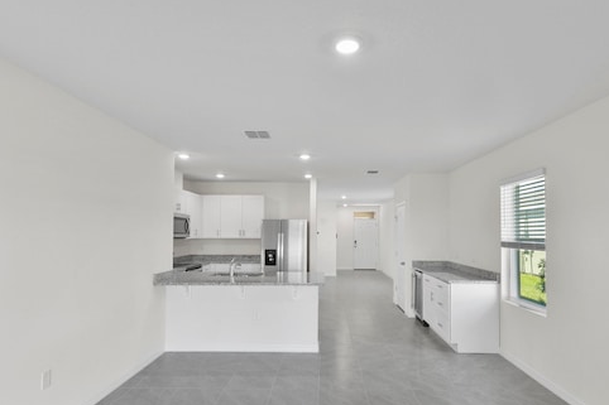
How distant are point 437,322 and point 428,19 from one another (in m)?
4.01

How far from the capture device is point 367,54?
2.06 m

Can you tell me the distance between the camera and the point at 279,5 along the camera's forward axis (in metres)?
1.65

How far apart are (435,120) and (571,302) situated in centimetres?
199

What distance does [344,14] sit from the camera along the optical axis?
1.70 meters

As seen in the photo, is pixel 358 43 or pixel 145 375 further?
pixel 145 375

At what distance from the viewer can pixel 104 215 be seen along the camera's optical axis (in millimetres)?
3163

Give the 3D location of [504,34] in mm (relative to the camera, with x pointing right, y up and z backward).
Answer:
(1057, 877, -1816)

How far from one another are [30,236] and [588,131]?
4.23 m

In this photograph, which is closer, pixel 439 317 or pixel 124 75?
pixel 124 75

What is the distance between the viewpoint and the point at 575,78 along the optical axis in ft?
7.48

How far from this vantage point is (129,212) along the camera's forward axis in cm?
357

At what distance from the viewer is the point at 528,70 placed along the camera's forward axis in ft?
7.14

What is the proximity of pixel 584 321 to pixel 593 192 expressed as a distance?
106 cm

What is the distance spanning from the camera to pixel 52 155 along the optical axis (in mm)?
2632

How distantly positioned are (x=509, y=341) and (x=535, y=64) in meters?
3.18

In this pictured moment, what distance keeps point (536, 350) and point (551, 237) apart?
1193mm

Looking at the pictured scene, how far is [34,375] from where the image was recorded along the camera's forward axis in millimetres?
2383

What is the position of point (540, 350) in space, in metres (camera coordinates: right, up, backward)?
(2.36, -1.48, -3.23)

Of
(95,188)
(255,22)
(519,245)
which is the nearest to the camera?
(255,22)

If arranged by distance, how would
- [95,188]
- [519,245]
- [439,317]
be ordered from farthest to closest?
1. [439,317]
2. [519,245]
3. [95,188]

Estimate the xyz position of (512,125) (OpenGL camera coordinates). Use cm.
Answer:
(201, 74, -327)

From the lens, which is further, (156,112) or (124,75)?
(156,112)
